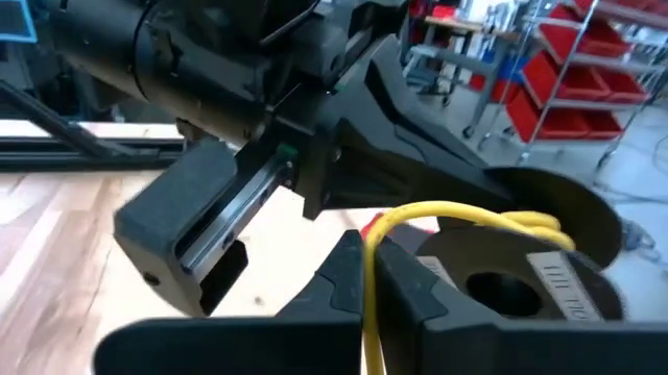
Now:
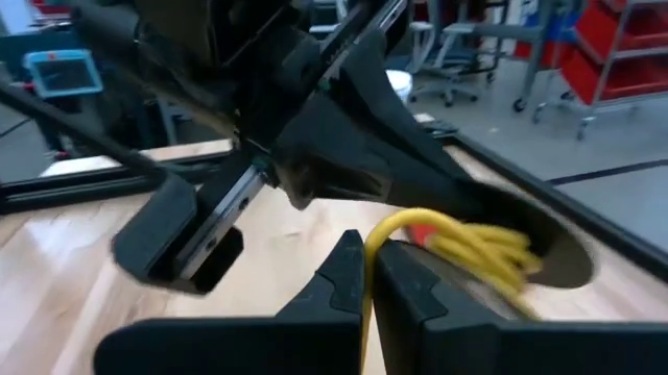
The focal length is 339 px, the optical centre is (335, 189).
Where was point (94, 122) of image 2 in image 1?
[22, 77]
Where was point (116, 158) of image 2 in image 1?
[45, 127]
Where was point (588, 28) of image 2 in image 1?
[534, 73]
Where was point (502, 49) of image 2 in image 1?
[459, 77]
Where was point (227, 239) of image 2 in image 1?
moved
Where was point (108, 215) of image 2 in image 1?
[31, 192]
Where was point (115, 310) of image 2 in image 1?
[29, 305]
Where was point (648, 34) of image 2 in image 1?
[579, 89]
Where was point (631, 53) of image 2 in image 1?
[565, 103]
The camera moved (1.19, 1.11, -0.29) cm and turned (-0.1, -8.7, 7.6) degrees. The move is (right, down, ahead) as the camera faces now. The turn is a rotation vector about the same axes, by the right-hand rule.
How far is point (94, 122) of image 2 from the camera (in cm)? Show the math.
Same point in image 1: (22, 77)
Lens distortion: small
Without the rotation = (22, 77) rotated by (0.1, 8.7, -7.6) degrees = (96, 124)
Disparity in x = 96 - 94 = 2 px, too small to triangulate
Depth by eye: about 209.8 cm
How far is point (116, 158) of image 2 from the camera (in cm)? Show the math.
Same point in image 1: (45, 127)
Lens distortion: small
Without the rotation = (45, 127) rotated by (0.1, 8.7, -7.6) degrees = (119, 165)
Disparity in y = 165 - 158 = 7 px, too small to triangulate
Depth by eye: about 47.8 cm
